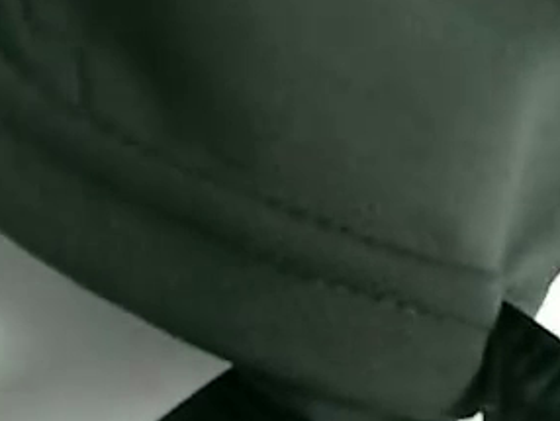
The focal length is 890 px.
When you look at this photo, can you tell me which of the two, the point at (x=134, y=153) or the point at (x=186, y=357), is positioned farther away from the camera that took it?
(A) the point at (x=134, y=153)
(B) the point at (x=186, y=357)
B
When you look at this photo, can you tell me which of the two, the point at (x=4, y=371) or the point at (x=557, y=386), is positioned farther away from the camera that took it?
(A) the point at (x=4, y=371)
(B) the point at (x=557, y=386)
A
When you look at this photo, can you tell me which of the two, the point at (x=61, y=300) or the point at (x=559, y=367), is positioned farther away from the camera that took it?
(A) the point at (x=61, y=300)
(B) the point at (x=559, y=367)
A
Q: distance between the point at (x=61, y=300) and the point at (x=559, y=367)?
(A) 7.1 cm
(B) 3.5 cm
A
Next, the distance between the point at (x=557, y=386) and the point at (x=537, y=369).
0.4 cm
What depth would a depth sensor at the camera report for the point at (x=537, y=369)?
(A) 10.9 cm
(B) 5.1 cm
A
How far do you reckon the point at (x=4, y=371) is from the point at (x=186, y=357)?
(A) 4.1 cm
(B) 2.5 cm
B
